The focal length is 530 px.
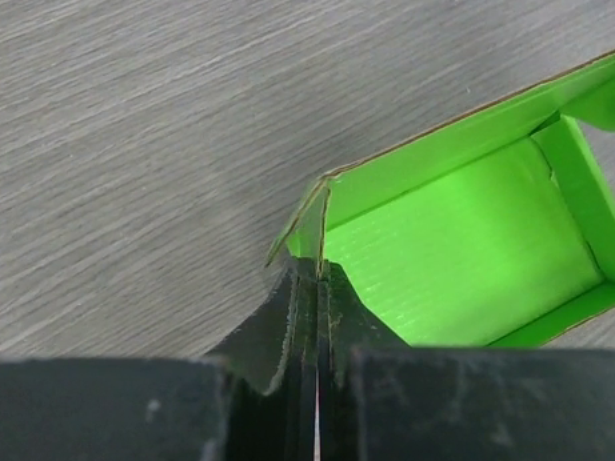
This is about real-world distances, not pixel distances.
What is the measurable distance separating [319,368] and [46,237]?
164 mm

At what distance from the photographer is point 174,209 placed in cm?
21.5

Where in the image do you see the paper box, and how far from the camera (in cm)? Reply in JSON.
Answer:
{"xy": [462, 241], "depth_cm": 22.7}

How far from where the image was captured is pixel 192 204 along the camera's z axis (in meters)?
0.217

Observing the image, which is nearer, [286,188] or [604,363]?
[604,363]

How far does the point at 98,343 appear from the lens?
202mm

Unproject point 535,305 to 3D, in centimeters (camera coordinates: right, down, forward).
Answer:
(10.1, 3.3, 22.8)

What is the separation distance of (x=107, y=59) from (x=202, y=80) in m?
0.040

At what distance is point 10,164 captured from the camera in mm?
207

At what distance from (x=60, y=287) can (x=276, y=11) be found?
15.0 cm

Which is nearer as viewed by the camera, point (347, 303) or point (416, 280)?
point (347, 303)

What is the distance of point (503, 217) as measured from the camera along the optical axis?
23.2 cm

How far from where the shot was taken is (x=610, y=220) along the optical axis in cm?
22.1

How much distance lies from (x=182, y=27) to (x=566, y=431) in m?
0.232

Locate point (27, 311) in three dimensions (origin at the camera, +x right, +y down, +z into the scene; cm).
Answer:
(-10.5, 3.0, 20.0)

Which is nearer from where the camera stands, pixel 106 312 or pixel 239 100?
pixel 106 312

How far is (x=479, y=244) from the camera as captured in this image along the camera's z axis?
0.228 metres

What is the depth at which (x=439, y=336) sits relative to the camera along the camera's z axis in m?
0.221
